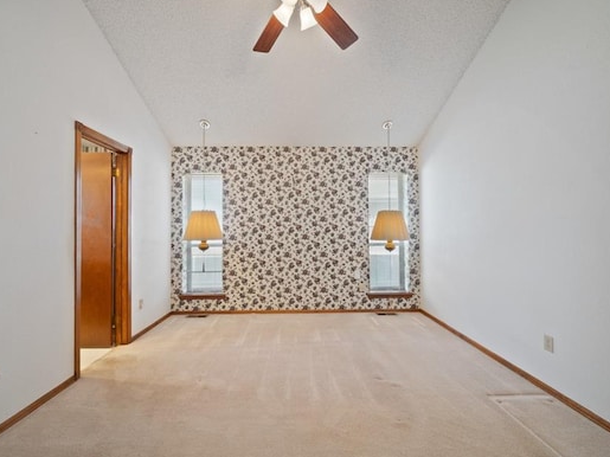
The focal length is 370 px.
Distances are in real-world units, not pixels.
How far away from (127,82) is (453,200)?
387 cm

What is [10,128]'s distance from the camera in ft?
7.45

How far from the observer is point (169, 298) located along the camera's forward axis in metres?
5.21

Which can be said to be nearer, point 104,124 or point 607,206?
point 607,206

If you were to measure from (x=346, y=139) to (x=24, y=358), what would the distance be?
14.1 feet

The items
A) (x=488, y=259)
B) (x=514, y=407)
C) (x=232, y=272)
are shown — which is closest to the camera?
(x=514, y=407)

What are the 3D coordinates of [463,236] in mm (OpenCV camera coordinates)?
(1759, 83, 4109)

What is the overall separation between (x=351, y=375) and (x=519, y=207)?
1.98m

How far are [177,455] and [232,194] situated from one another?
379cm

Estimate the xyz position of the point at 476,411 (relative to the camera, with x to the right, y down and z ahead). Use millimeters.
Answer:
(1127, 1202, 2446)

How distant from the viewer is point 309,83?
13.6 ft

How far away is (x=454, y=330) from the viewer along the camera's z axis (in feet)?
14.1

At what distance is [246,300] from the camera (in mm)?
5308

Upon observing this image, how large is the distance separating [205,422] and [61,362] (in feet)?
4.41

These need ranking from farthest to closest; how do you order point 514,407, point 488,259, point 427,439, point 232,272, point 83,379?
point 232,272, point 488,259, point 83,379, point 514,407, point 427,439

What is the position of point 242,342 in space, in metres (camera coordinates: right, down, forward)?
(-0.68, 1.23, 3.94)

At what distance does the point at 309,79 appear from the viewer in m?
4.09

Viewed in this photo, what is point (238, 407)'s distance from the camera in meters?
2.46

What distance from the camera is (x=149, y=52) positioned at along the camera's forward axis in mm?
3582

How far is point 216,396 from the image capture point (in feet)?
8.69

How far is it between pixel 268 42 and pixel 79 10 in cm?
163

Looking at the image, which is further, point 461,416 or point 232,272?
point 232,272

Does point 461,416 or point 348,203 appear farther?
point 348,203
